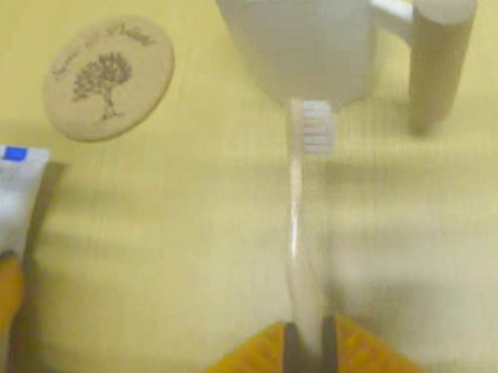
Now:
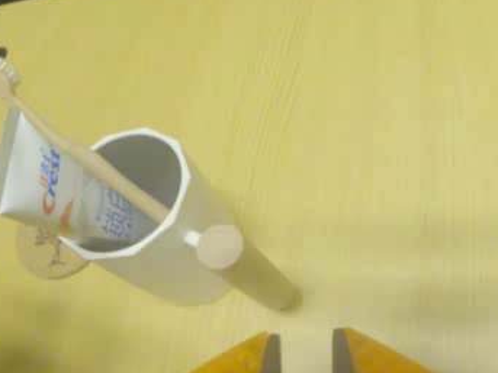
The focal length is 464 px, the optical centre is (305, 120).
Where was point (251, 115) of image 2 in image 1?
out of view
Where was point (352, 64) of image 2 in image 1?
out of view
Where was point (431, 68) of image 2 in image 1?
out of view
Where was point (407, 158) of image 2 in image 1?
out of view
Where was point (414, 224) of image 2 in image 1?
out of view
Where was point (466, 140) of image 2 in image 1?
out of view
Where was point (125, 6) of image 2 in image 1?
out of view
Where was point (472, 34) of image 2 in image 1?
out of view
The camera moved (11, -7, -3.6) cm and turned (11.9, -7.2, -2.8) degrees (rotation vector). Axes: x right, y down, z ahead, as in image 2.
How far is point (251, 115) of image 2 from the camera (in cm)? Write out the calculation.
Match in image 1: out of view, so can't triangulate
Depth by eye ≈ 38.0 cm
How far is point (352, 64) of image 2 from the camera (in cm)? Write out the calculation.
Match in image 1: out of view, so can't triangulate
Depth by eye ≈ 39.5 cm
